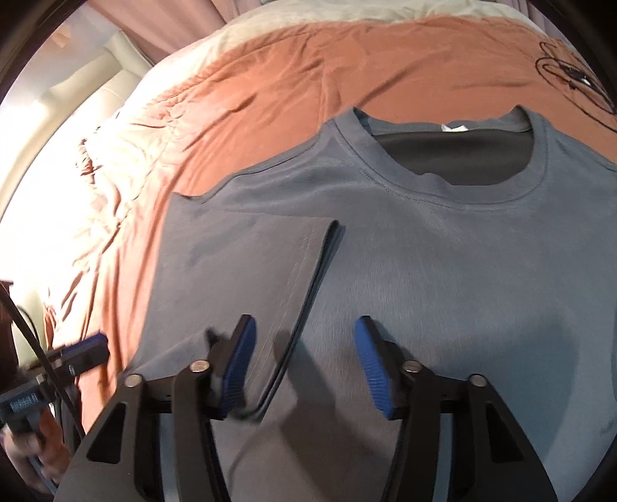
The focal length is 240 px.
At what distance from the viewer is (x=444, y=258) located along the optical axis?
10.0 centimetres

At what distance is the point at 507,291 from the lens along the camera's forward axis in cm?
7.8

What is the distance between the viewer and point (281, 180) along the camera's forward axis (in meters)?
0.152

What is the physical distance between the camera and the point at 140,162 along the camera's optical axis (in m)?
0.396

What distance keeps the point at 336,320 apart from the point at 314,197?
0.241 ft

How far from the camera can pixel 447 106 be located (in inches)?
4.97

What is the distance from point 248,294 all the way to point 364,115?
14.9cm

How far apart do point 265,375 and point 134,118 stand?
681mm

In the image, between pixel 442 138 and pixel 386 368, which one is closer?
pixel 386 368

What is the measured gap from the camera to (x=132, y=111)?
17.35 inches

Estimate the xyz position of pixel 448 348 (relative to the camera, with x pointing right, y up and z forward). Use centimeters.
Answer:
(6.2, -3.8, 8.3)

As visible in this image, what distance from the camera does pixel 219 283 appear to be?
147 millimetres

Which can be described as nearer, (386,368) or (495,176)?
(386,368)

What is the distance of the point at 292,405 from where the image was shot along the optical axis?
4.09 inches

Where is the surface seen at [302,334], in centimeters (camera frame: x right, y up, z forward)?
(0.0, -3.6, 11.2)

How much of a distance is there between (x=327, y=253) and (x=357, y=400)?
0.248 feet

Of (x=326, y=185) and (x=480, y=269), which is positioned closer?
(x=480, y=269)
